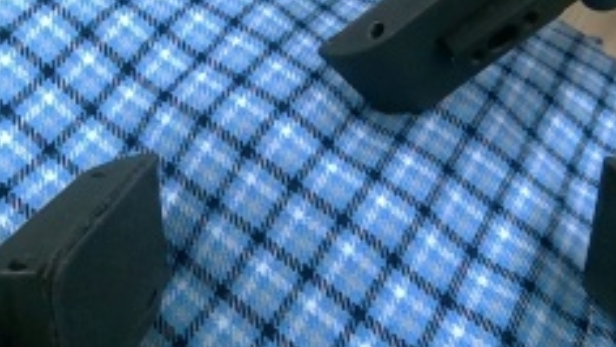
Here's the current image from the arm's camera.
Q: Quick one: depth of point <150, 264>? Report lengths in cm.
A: 8.3cm
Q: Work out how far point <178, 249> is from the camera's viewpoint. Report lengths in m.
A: 0.097m
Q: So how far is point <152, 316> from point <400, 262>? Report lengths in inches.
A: 1.6in
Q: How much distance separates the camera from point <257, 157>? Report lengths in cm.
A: 10.0cm
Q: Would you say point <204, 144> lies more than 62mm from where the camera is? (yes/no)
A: yes
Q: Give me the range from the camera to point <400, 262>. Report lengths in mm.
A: 96mm
